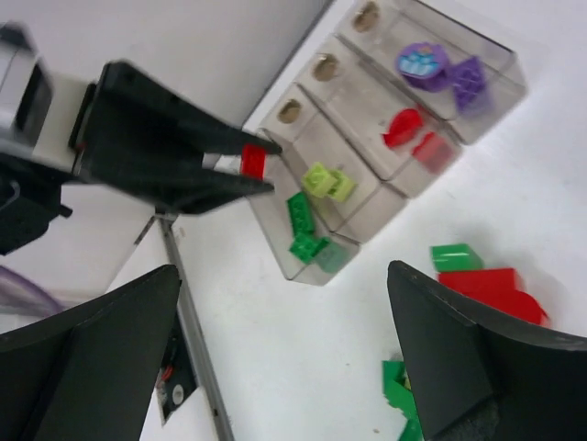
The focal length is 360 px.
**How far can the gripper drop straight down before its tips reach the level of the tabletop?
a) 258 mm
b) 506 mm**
a)

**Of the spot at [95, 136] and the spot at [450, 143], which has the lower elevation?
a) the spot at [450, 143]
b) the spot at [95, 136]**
a)

